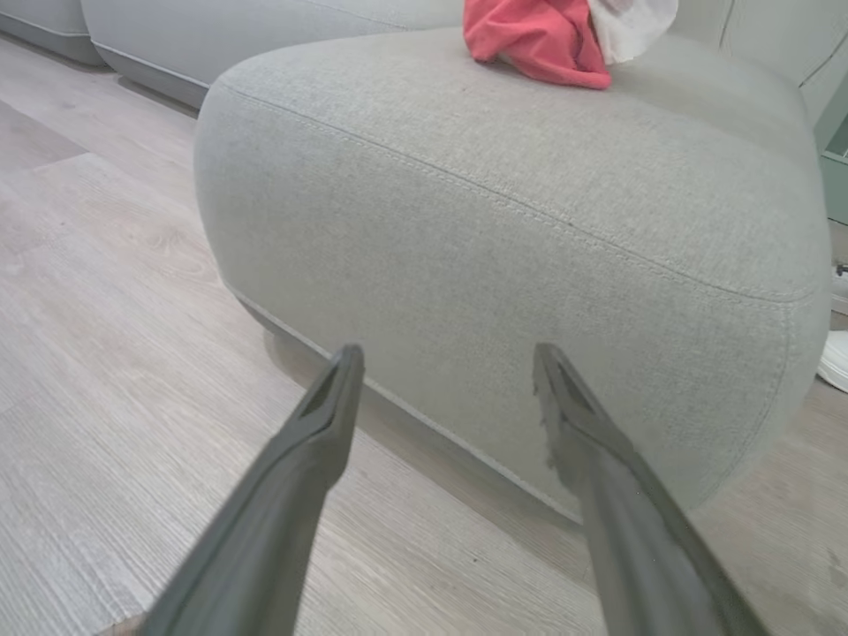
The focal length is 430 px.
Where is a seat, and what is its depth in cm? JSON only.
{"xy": [517, 220], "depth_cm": 26.8}
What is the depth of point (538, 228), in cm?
26.4
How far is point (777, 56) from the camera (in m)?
1.216
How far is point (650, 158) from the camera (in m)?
0.291
